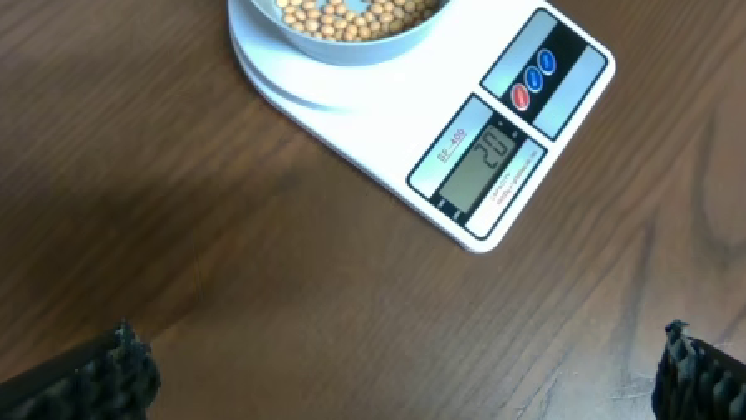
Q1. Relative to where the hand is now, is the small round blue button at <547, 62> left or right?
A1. right

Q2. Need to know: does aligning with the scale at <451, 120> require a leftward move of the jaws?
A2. no

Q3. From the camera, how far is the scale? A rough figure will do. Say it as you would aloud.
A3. twelve inches

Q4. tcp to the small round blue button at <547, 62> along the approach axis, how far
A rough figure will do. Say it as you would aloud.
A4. ten inches

